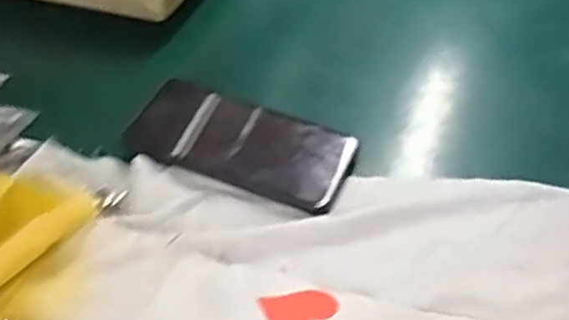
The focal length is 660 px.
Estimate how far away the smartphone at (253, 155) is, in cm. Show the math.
Edges: (136, 116), (345, 180)
Actual size across the view ≈ 15.8 cm
Apparent size = √((345 - 136)² + (180 - 116)²) = 219 px
Distance from the camera = focal length · actual size / apparent size = 660 · 15.8 / 219 = 47.6 cm
